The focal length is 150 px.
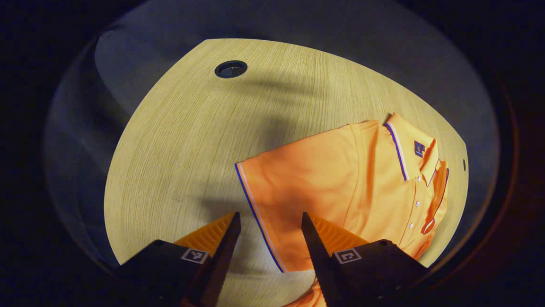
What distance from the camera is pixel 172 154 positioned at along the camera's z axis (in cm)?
15.2

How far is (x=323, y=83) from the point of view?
200mm

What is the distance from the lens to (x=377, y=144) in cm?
17.1

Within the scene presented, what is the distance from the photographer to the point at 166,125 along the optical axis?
6.40 inches

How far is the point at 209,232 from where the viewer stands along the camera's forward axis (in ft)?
0.320

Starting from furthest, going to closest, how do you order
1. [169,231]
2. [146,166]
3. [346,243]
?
[146,166]
[169,231]
[346,243]

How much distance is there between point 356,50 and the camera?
0.207 metres

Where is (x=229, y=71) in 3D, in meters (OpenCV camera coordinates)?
(-0.068, -0.149, 0.203)

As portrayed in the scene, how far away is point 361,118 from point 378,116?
42mm

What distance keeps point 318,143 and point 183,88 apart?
0.213 meters

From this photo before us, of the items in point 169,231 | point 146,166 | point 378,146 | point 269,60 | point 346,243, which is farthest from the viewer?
point 269,60

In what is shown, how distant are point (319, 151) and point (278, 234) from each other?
109 millimetres

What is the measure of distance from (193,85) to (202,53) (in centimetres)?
11.5

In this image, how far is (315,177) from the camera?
0.155 meters

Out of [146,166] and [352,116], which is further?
[352,116]

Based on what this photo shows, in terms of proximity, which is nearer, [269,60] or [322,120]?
[322,120]

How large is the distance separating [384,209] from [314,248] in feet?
0.397

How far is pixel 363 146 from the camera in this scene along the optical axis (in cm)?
17.0

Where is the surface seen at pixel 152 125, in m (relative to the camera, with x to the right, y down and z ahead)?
(-0.170, -0.045, 0.161)

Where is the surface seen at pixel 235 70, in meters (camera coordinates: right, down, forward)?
(-0.058, -0.148, 0.202)

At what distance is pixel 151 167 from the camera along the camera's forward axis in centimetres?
14.4

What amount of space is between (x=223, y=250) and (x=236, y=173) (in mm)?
89

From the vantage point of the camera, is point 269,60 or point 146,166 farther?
point 269,60
